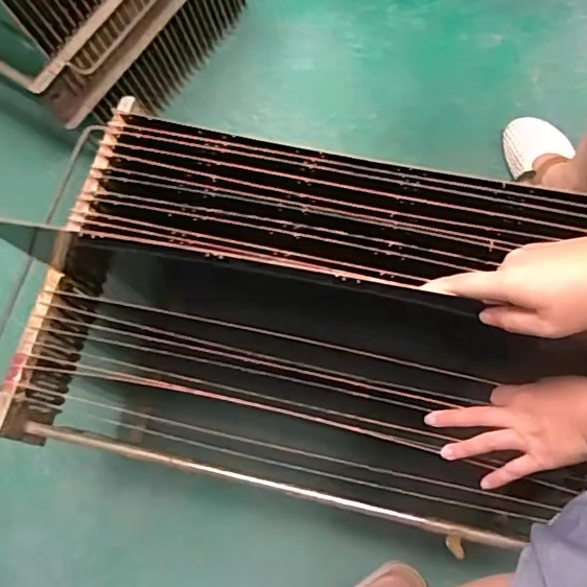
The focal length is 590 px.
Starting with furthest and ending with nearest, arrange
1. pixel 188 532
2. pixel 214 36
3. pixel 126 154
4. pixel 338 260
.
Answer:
1. pixel 214 36
2. pixel 188 532
3. pixel 126 154
4. pixel 338 260

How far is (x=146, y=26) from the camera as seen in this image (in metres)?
0.825

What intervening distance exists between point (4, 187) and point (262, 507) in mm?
615

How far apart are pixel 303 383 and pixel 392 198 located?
21.1 cm

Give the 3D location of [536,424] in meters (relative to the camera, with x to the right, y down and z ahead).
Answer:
(0.212, 0.114, 0.475)

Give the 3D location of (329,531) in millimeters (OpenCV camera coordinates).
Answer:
(54, 321, 765)

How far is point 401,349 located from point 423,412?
0.758ft

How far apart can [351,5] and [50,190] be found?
0.551 meters

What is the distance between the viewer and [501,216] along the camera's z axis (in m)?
0.587

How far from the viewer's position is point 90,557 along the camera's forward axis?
0.778m

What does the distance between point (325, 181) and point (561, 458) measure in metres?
0.358

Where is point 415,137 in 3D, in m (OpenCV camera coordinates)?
(0.197, -0.238, 0.912)

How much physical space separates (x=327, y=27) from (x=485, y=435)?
0.726 metres

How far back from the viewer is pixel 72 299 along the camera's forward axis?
63.5 cm

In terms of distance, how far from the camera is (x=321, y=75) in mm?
949

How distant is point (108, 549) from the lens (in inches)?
30.67

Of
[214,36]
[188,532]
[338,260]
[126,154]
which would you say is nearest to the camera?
[338,260]

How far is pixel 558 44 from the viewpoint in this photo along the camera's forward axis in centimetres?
90.8

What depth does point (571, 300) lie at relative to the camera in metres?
0.366

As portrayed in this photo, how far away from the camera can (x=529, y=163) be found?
2.628ft

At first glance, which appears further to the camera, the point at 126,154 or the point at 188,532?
the point at 188,532

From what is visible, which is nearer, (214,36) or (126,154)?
(126,154)

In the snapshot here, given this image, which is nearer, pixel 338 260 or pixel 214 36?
pixel 338 260
